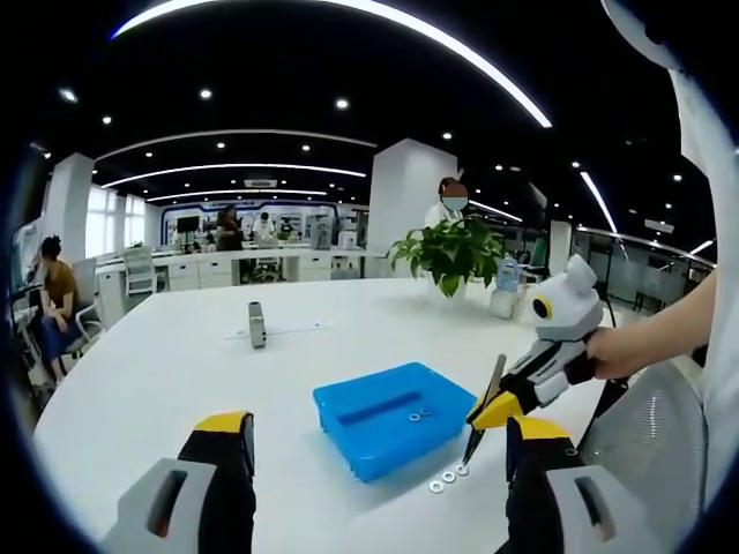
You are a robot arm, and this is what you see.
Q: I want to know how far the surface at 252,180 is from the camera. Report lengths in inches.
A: 173.0 inches
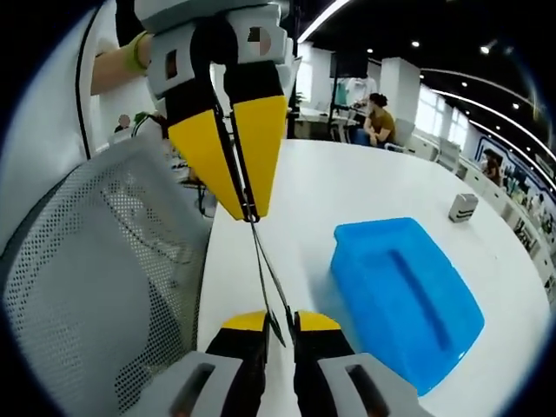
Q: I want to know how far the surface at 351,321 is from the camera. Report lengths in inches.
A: 5.7 inches
